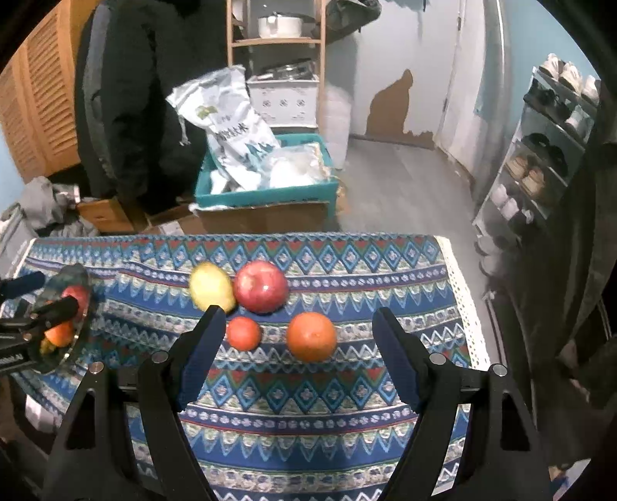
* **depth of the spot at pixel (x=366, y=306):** 13.3 inches
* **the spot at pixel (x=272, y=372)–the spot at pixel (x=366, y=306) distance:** 6.5 inches
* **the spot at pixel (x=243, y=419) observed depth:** 9.1 inches
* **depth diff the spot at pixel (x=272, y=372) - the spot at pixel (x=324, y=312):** -2.2 inches
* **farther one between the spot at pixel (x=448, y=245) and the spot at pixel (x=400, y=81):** the spot at pixel (x=400, y=81)
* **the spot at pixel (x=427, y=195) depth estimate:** 44.8 inches
